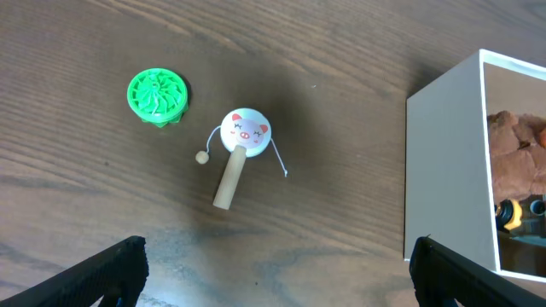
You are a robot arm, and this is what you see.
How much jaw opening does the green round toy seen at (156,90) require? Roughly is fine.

Looks like 5 cm.

